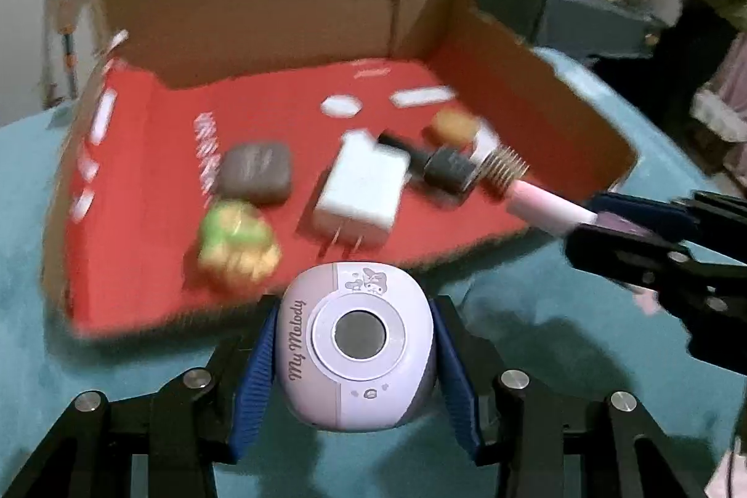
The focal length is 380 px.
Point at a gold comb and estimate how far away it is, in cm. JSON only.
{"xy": [504, 164], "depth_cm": 25.5}
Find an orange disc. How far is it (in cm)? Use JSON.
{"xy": [456, 126], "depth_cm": 29.0}
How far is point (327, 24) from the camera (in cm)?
34.1
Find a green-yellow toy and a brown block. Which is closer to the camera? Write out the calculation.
Green-yellow toy: at (237, 240), depth ≈ 17.6 cm
Brown block: at (255, 173), depth ≈ 23.0 cm
Comparison: 17.6 < 23.0
Answer: green-yellow toy
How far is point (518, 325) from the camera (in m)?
0.197
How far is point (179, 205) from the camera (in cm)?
23.0
